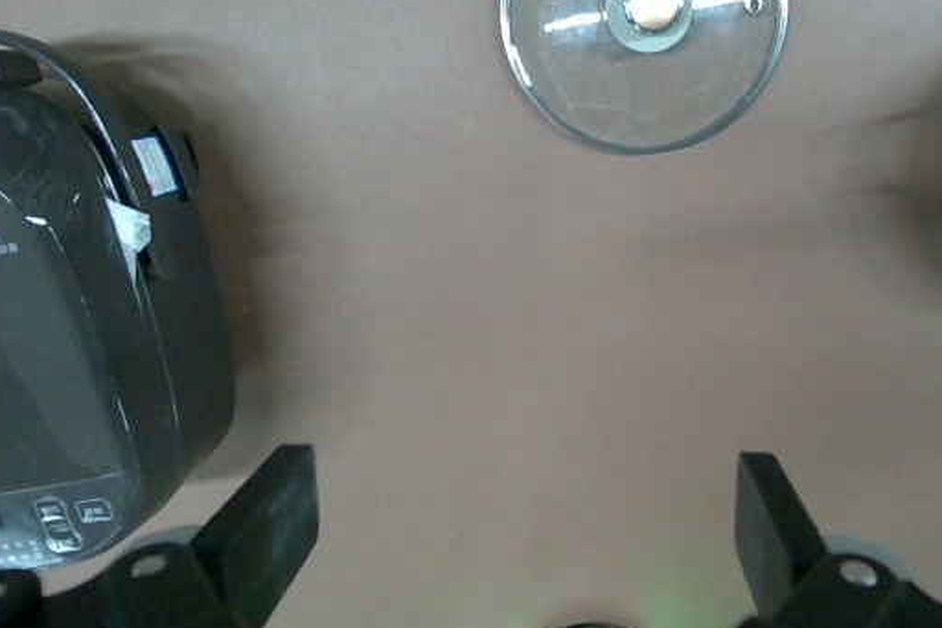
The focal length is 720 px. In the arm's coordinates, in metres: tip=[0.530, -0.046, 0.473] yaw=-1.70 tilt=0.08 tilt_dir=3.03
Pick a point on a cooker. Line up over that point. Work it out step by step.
Cooker: at (81, 323)
Going straight down, the gripper lands at: (560, 200)
Offset right in the picture ≈ -0.305 m
Offset up in the picture ≈ -0.046 m
Picture right, in the arm's axes = (cos(yaw), sin(yaw)) = (cos(-1.70), sin(-1.70)) = (-0.129, -0.992)
Picture up, in the arm's axes = (-sin(yaw), cos(yaw)) = (0.992, -0.129)
Move = offset right · picture right + offset up · picture up = -0.305 · (-0.129, -0.992) + (-0.046) · (0.992, -0.129) = (-0.006, 0.308) m
Target = tip + move = (0.530, -0.046) + (-0.006, 0.308) = (0.524, 0.262) m
Length of the move = √((-0.006)² + 0.308²) = 0.308 m
Lined up before the move (within 0.02 m)? 0.308 ≥ 0.02, so no
